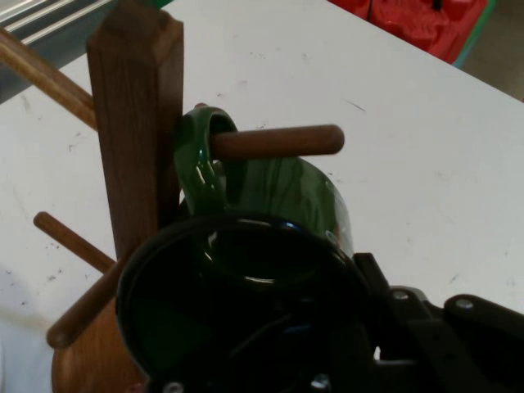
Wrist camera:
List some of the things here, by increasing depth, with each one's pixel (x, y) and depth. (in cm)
- wooden mug tree: [135, 57]; 13.7 cm
- red plastic object: [443, 33]; 83.6 cm

